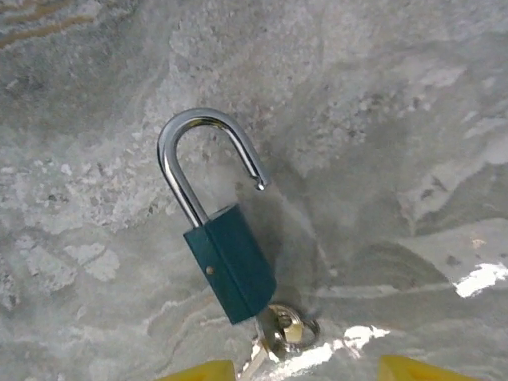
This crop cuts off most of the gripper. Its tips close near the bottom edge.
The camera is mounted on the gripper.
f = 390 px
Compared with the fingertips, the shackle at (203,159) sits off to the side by 3 cm to the left.
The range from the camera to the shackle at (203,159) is 11 cm.
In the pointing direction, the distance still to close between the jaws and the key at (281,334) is 2 cm.
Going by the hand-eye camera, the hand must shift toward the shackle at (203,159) up.
